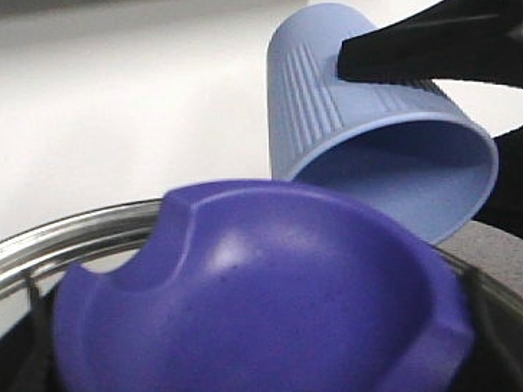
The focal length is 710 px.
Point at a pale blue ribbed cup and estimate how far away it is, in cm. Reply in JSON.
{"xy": [398, 147], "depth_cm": 31.3}
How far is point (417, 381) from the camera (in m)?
0.09
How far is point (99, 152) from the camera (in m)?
0.48
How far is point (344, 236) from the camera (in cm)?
12.0
